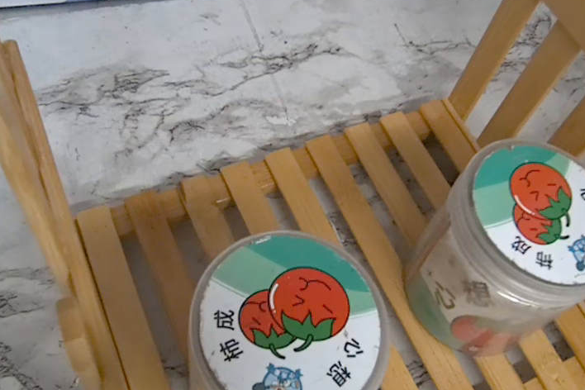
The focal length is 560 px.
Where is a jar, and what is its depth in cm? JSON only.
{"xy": [520, 247], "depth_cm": 25.7}
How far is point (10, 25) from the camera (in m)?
0.411
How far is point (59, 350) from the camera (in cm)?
31.2
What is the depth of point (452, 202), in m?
0.280
